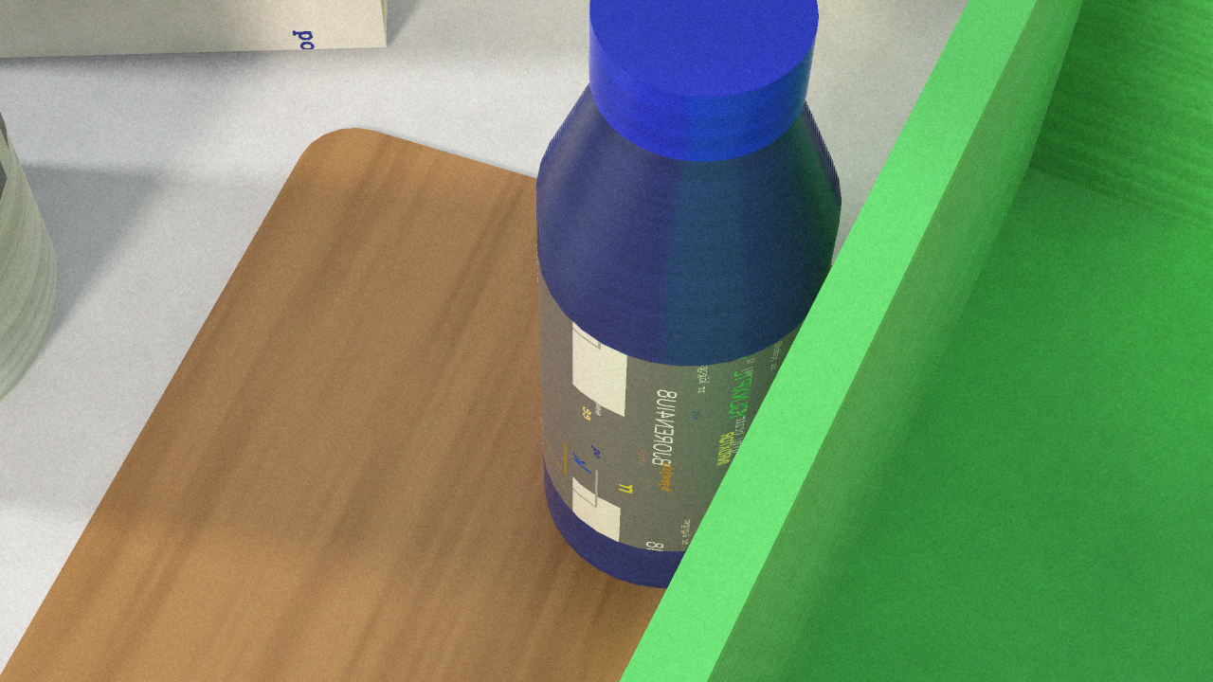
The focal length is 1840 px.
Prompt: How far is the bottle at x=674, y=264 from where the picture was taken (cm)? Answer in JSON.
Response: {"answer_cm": 25.5}

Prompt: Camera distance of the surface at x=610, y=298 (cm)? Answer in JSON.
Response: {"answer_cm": 26.2}

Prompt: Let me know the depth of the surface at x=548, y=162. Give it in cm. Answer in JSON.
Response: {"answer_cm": 26.9}

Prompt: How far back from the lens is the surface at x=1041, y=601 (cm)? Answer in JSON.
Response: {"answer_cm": 33.1}

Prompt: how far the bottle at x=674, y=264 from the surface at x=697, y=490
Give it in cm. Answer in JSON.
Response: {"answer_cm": 6.0}

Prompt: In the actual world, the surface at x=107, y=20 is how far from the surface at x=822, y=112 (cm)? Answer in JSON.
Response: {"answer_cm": 15.5}

